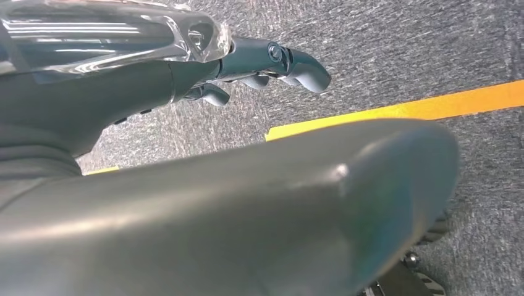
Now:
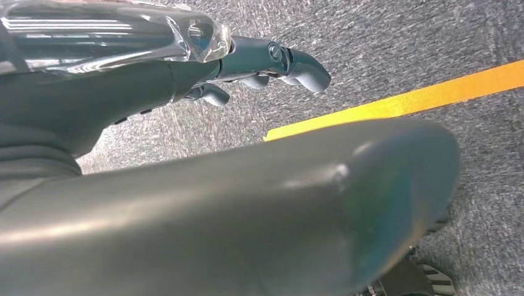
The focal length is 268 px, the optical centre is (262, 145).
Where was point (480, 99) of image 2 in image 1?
[490, 113]
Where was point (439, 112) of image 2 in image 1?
[447, 123]
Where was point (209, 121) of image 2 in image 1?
[209, 113]
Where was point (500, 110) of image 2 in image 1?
[509, 126]
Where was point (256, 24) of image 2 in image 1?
[265, 18]
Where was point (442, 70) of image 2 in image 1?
[455, 81]
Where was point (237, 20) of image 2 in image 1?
[246, 11]
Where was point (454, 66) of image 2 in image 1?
[467, 77]
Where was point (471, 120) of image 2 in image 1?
[479, 134]
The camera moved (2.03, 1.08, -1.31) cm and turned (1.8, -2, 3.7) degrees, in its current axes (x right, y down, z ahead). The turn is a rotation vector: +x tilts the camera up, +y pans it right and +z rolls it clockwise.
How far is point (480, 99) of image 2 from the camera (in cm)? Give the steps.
Same point in image 1: (490, 113)
Lens distortion: small
With the camera's turn undone = (490, 113) rotated by (-1.8, 2, -3.7) degrees = (503, 105)
Disparity in x = 503 − 480 = 23 px
Pixels from centre = 503 − 262 = 241 px
Depth = (focal length × move right − pixels from centre × move ahead) / disparity = (268 × 2.03 − 241 × (-1.31)) / 23 = (544.04 − (-315.71)) / 23 = 859.75 / 23 = 37.4 cm
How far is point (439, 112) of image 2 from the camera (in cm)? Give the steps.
Same point in image 1: (447, 123)
Lens distortion: small
With the camera's turn undone = (447, 123) rotated by (-1.8, 2, -3.7) degrees = (459, 119)
Disparity in x = 459 − 439 = 20 px
Pixels from centre = 459 − 262 = 197 px
Depth = (focal length × move right − pixels from centre × move ahead) / disparity = (268 × 2.03 − 197 × (-1.31)) / 20 = (544.04 − (-258.07)) / 20 = 802.11 / 20 = 40.1 cm
